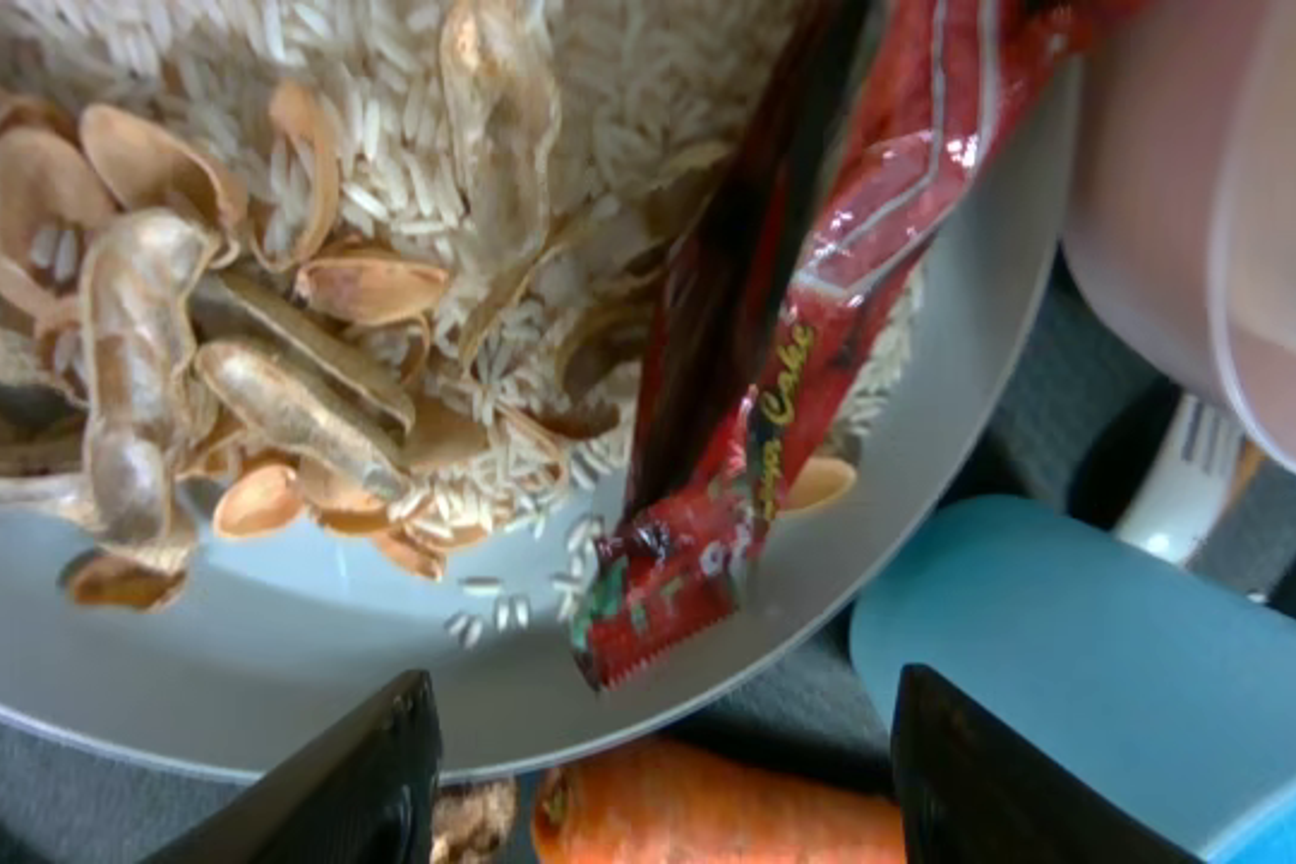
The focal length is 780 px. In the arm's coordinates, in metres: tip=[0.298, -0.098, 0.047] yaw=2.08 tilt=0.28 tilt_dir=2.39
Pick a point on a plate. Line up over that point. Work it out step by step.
Plate: pixel (198, 687)
Going straight down, the gripper lands at: (634, 632)
Gap right in the picture ≈ -0.066 m
Gap up in the picture ≈ -0.018 m
Picture right, in the arm's axes = (cos(yaw), sin(yaw)) = (cos(2.08), sin(2.08)) = (-0.487, 0.873)
Picture up, in the arm's axes = (-sin(yaw), cos(yaw)) = (-0.873, -0.487)
Move = gap right × picture right + gap up × picture up = -0.066 × (-0.487, 0.873) + (-0.018) × (-0.873, -0.487) = (0.048, -0.049) m
Goal = tip + move = (0.298, -0.098) + (0.048, -0.049) = (0.346, -0.147) m
Length of the move = √(0.048² + (-0.049)²) = 0.069 m
Lined up before the move (within 0.02 m)? 0.069 ≥ 0.02, so no
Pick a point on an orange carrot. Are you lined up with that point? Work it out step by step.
Orange carrot: pixel (656, 802)
Going straight down, the gripper lands at: (634, 632)
Gap right in the picture ≈ 0.008 m
Gap up in the picture ≈ -0.051 m
Picture right, in the arm's axes = (cos(yaw), sin(yaw)) = (cos(2.08), sin(2.08)) = (-0.487, 0.873)
Picture up, in the arm's axes = (-sin(yaw), cos(yaw)) = (-0.873, -0.487)
Move = gap right × picture right + gap up × picture up = 0.008 × (-0.487, 0.873) + (-0.051) × (-0.873, -0.487) = (0.041, 0.032) m
Goal = tip + move = (0.298, -0.098) + (0.041, 0.032) = (0.339, -0.066) m
Length of the move = √(0.041² + 0.032²) = 0.052 m
Lined up (within 0.02 m)? 0.052 ≥ 0.02, so no
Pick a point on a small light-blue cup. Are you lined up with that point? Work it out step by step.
Small light-blue cup: pixel (1254, 740)
Going straight down, the gripper lands at: (634, 632)
Gap right in the picture ≈ 0.071 m
Gap up in the picture ≈ -0.003 m
Picture right, in the arm's axes = (cos(yaw), sin(yaw)) = (cos(2.08), sin(2.08)) = (-0.487, 0.873)
Picture up, in the arm's axes = (-sin(yaw), cos(yaw)) = (-0.873, -0.487)
Move = gap right × picture right + gap up × picture up = 0.071 × (-0.487, 0.873) + (-0.003) × (-0.873, -0.487) = (-0.032, 0.063) m
Goal = tip + move = (0.298, -0.098) + (-0.032, 0.063) = (0.266, -0.035) m
Length of the move = √((-0.032)² + 0.063²) = 0.071 m
Lined up (within 0.02 m)? 0.071 ≥ 0.02, so no
